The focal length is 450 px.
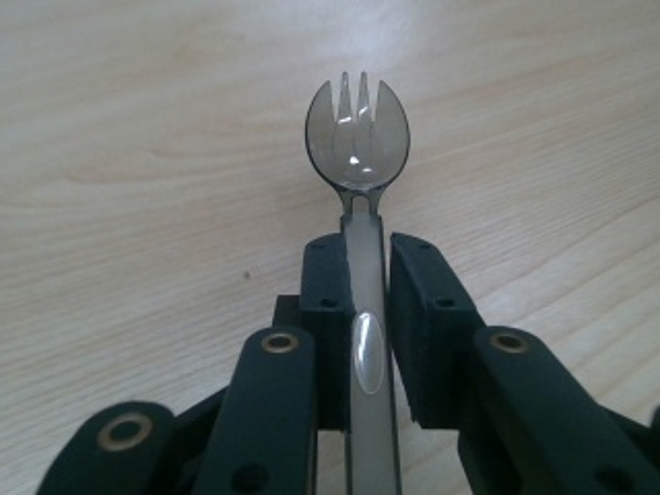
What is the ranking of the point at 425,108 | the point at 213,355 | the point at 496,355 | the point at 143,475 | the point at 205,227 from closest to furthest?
the point at 143,475, the point at 496,355, the point at 213,355, the point at 205,227, the point at 425,108

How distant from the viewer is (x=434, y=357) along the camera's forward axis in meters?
0.077

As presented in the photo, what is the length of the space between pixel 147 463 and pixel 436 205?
0.414 ft

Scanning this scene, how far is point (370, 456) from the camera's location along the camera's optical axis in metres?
0.079

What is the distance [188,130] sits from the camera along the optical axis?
0.168 metres

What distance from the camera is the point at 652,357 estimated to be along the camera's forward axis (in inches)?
5.18

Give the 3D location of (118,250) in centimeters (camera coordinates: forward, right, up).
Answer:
(14.1, -6.8, -0.1)

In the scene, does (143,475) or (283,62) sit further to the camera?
(283,62)

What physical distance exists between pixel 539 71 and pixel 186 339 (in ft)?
0.591

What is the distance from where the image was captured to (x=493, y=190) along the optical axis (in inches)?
6.30

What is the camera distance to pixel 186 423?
64 millimetres

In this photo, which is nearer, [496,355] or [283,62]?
[496,355]

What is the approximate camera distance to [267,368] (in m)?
0.065

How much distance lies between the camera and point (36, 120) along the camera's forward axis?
168 mm

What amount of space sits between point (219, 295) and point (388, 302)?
0.199ft

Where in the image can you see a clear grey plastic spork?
(357, 139)

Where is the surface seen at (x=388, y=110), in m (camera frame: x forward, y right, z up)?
(0.126, 0.016, 0.039)

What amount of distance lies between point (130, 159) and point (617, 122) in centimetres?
18.9
